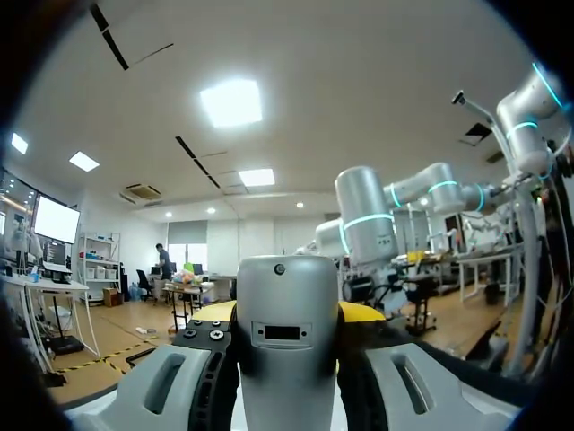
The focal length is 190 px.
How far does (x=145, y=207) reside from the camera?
3834mm

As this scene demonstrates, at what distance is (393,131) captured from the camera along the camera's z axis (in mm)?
2181

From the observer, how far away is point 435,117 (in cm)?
171.7

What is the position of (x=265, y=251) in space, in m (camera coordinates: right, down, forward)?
(-0.657, 0.769, 4.827)

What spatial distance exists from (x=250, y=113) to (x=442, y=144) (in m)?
3.064

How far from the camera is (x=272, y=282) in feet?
0.255

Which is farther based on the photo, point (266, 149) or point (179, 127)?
point (266, 149)

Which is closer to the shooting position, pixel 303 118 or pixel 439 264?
pixel 303 118

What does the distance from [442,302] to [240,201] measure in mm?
4745

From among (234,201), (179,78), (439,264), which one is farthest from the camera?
(234,201)

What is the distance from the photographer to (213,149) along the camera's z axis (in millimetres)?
2441

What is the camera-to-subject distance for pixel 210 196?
4020 millimetres

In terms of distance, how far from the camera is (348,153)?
9.274 ft

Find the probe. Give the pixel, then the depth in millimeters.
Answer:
(287, 333), 72 millimeters

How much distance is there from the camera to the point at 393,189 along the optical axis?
680mm

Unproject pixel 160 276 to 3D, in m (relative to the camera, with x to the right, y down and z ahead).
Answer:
(-3.792, 1.562, 4.375)

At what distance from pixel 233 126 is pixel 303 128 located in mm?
884

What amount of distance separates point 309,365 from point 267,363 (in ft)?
0.063
